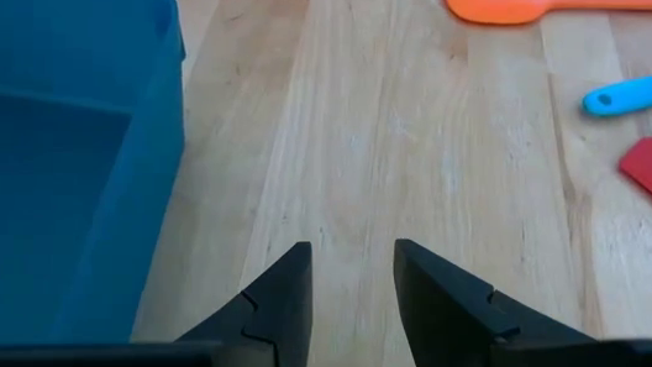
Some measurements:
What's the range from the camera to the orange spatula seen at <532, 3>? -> It's roughly 248 millimetres from the lens.
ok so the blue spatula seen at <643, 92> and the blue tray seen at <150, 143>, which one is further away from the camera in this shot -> The blue spatula, it's more distant.
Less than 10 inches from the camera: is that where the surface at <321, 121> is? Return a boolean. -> true
